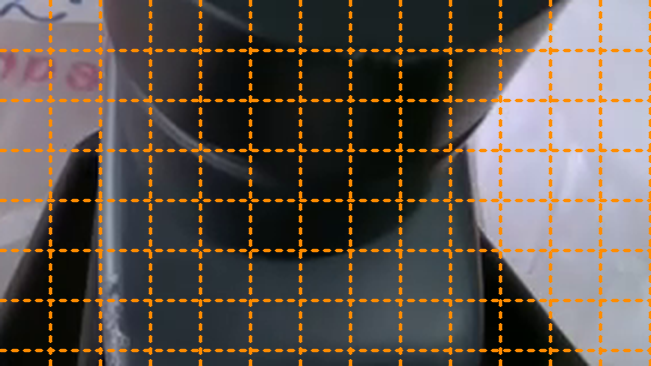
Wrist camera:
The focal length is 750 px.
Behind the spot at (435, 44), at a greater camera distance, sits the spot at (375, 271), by 2.8 centimeters.
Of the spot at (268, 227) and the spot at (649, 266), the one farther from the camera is the spot at (649, 266).
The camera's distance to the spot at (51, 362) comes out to 8.2 centimeters.
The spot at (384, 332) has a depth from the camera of 7.4 centimeters.
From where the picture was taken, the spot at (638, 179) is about 22.3 centimeters away.
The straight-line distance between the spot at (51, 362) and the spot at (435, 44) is 6.0 centimeters.
